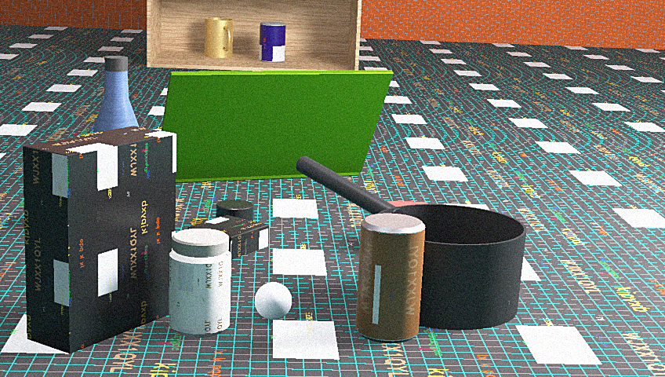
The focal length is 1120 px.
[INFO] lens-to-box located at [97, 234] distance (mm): 1088
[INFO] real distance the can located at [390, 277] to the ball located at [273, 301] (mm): 134
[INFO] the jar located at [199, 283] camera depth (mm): 1121
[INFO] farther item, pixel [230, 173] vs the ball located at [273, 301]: pixel [230, 173]
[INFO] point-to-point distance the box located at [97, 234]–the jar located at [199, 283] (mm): 112
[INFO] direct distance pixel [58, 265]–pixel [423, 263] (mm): 374
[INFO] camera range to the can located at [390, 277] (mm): 1127
